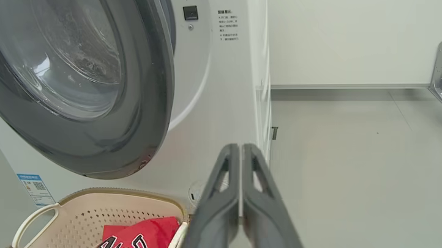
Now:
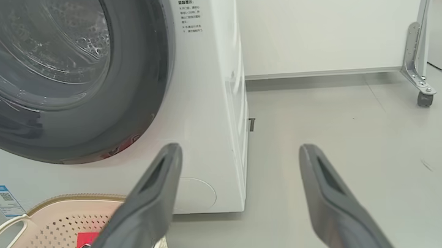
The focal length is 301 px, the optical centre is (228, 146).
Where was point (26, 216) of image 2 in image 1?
[58, 205]
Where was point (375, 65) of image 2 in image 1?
[402, 81]
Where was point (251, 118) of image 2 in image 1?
[274, 127]
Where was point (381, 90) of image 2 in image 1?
[407, 107]
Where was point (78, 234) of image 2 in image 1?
[104, 227]
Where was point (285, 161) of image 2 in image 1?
[306, 171]
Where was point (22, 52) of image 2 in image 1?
[67, 51]
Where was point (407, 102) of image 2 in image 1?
[434, 120]
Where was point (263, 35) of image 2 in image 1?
[291, 46]
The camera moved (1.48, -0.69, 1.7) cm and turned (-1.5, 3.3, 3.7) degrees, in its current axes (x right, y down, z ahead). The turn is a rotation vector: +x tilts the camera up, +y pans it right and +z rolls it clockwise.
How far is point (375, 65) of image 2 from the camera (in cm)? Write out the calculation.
In image 1: (402, 81)
Lens distortion: small
With the camera's turn undone = (402, 81) rotated by (1.5, -3.3, -3.7) degrees = (376, 65)
Shift in x = 376 - 375 = 1 px, too small to triangulate
Estimated depth ≈ 104.6 cm
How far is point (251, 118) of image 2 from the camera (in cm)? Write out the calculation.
In image 1: (274, 127)
Lens distortion: small
With the camera's turn undone = (274, 127) rotated by (1.5, -3.3, -3.7) degrees = (255, 117)
Shift in x = 255 - 251 = 4 px, too small to triangulate
Estimated depth ≈ 102.2 cm
